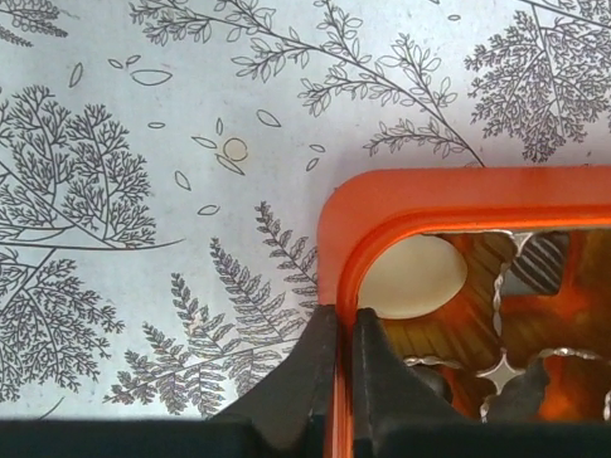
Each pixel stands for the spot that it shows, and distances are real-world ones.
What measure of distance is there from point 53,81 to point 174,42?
0.119ft

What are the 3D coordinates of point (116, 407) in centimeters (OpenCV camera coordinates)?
(-6.6, 6.3, 19.5)

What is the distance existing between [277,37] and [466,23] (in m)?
0.059

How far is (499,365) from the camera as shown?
6.20 inches

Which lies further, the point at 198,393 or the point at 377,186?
the point at 198,393

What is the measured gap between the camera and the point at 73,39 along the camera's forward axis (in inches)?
6.35

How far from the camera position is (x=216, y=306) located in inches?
7.38

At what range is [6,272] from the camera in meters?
0.178

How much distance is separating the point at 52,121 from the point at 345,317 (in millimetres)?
106

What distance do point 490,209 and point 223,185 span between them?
0.280 ft

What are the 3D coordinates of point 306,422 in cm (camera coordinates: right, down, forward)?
(0.0, 2.6, 7.2)

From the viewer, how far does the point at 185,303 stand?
0.186 metres

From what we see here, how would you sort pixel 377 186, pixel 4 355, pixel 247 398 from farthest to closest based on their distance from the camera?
pixel 4 355 > pixel 377 186 > pixel 247 398

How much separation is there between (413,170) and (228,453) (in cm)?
15.4

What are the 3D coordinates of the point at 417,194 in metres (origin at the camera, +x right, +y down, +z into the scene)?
(0.030, -0.009, 0.144)

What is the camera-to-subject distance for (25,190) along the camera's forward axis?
172mm

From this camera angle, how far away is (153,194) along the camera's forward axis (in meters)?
0.175

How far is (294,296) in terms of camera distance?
7.43 inches

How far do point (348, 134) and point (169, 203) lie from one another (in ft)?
0.200

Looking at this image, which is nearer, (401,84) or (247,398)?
(247,398)

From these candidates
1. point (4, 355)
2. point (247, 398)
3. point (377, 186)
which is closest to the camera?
point (247, 398)

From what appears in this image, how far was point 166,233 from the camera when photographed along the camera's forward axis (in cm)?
17.9

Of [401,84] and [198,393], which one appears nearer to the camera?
[401,84]
